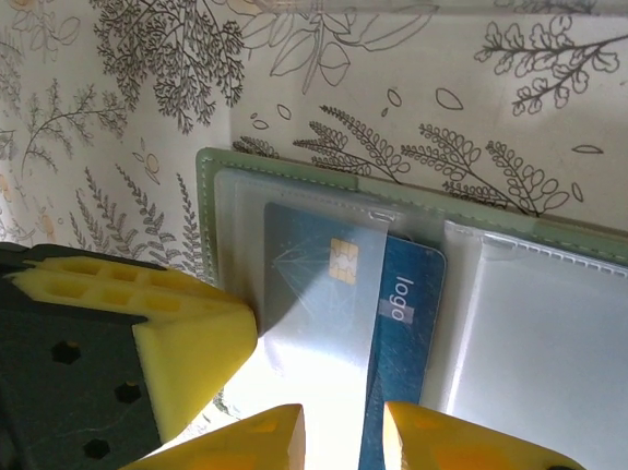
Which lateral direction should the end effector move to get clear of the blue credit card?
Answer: left
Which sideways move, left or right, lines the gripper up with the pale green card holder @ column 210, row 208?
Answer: left
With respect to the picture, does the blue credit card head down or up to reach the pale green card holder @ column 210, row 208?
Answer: up
